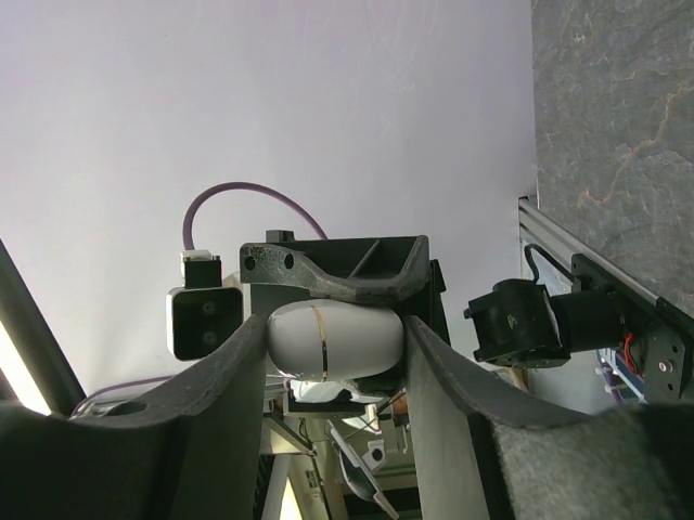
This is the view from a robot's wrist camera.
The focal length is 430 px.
Estimate how far from the lens the spot at pixel (551, 74) is. [millimeters] Return JSON.
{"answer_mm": 518}
What is the Euclidean distance between the spot at pixel (551, 74) and the spot at pixel (312, 246)? [millimeters] Return JSON.
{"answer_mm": 460}
Depth difference? the spot at pixel (529, 254) vs. the spot at pixel (557, 54). [millimeters] Return JSON.
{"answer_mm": 183}
From this vantage point, how far off is the spot at pixel (312, 246)? [millimeters] Return JSON.
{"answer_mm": 221}
How far does the spot at pixel (609, 343) lie from the point of view of this shot? [millimeters] Return JSON.
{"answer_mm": 427}
How much greater is the camera distance to the spot at pixel (121, 199) than to the spot at pixel (196, 457)? [millimeters] Return JSON.
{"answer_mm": 664}
